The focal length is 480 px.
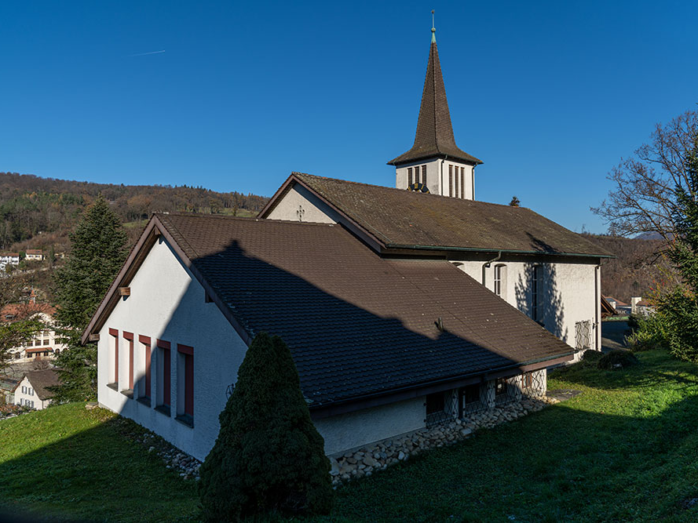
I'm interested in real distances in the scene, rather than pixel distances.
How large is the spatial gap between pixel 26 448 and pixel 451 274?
40.3ft

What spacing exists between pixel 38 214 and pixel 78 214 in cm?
4740

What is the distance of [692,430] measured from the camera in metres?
10.3

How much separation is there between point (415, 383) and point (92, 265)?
24128mm

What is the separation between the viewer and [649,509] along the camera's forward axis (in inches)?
233

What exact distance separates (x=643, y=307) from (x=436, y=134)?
34143 mm

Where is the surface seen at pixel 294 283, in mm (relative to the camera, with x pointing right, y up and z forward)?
(-1236, -503, 10974)

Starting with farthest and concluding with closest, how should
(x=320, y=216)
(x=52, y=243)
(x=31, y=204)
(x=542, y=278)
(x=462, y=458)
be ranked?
(x=31, y=204)
(x=52, y=243)
(x=542, y=278)
(x=320, y=216)
(x=462, y=458)

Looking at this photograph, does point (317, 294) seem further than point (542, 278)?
No

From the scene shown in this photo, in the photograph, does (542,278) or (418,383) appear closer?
(418,383)

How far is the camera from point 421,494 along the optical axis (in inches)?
297

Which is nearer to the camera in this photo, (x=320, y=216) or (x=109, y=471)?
(x=109, y=471)

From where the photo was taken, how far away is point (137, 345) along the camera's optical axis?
42.0 feet

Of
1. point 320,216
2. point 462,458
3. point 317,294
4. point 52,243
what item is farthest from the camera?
point 52,243

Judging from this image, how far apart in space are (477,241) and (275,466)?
12.9 metres

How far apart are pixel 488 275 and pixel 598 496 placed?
34.7 ft

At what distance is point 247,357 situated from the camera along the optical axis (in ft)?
21.4

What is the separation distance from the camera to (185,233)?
1126 centimetres

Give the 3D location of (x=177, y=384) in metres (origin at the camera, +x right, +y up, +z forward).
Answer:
(-3.79, -2.73, 10.67)

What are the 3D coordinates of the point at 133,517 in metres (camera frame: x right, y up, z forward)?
(-3.12, -3.72, 7.01)

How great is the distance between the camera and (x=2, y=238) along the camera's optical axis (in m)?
46.3

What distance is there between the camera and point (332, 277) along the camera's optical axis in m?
12.0

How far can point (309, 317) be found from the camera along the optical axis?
32.2 ft
